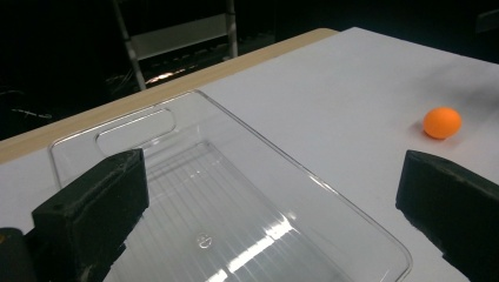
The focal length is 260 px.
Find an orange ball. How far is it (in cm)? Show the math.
Location: (443, 118)
Edges: (441, 107), (441, 138)
Size in pixels = 138 - 107 = 31 px
Actual size ≈ 3.9 cm
Depth = focal length * actual size / size in pixels = 260 * 3.9 / 31 = 32.7 cm
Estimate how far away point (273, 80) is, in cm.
46.9
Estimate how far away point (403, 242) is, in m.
0.237
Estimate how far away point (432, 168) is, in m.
0.074
